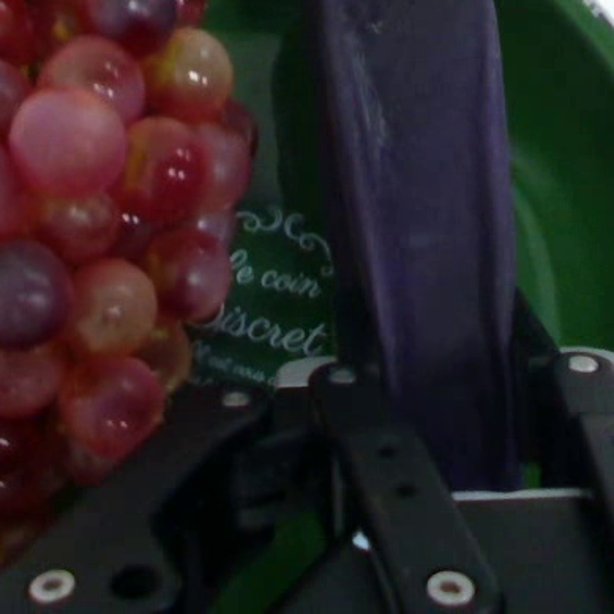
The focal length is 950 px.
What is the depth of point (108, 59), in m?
0.187
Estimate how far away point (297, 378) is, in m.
0.163
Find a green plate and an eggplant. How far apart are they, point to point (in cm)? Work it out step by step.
Green plate: pixel (608, 220), depth ≈ 23.1 cm
Eggplant: pixel (420, 172), depth ≈ 17.4 cm
Difference across the image ≈ 5.4 cm
Depth difference = 23.1 - 17.4 = 5.7 cm
Distance = √(difference across the image² + depth difference²) = √(5.4² + 5.7²) = 7.9 cm
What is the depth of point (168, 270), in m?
0.200
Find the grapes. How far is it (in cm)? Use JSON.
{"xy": [24, 237], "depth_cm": 17.8}
